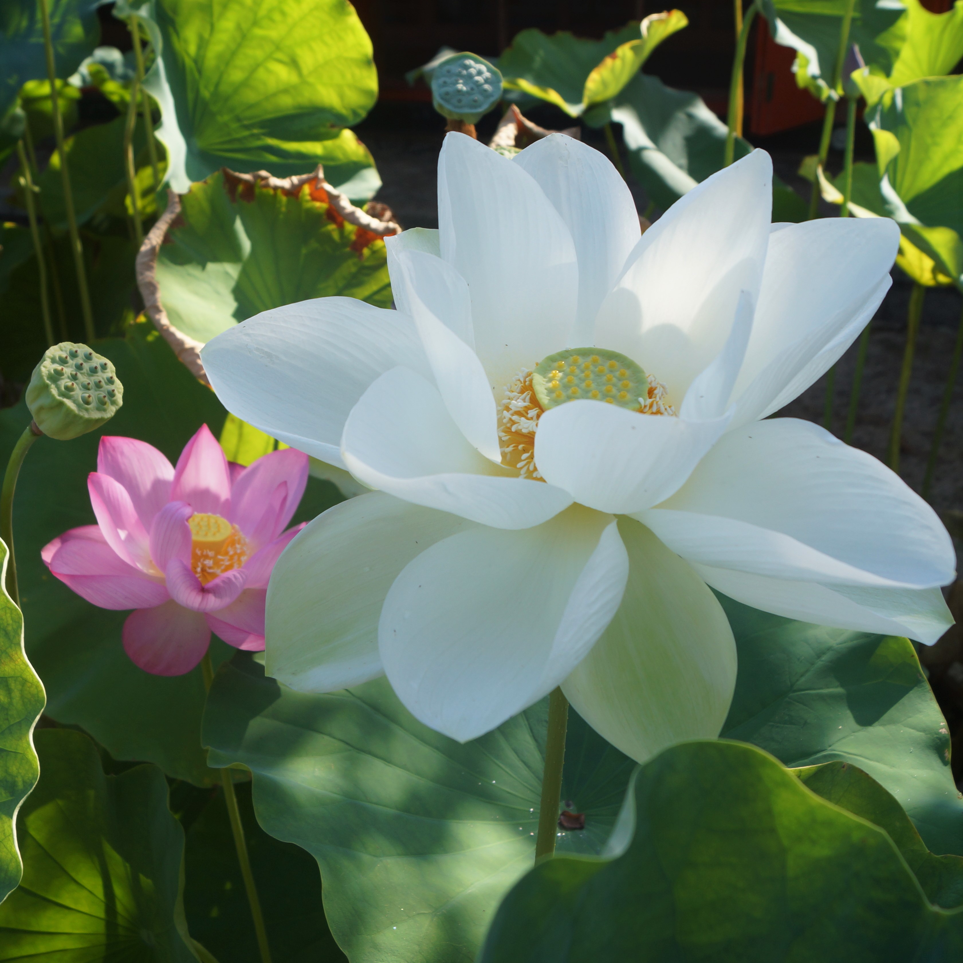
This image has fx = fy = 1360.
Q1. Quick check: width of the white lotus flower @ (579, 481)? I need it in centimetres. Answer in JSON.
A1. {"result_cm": 23.6}

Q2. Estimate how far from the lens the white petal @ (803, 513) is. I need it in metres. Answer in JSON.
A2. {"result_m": 0.483}

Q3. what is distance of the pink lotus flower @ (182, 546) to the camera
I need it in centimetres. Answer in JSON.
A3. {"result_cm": 63.3}

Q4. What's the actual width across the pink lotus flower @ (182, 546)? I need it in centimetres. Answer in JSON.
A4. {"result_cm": 12.6}

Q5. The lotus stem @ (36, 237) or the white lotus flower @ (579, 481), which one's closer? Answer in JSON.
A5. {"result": "white lotus flower"}

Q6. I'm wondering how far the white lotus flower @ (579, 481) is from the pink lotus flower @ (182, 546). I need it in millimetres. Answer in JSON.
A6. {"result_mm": 232}

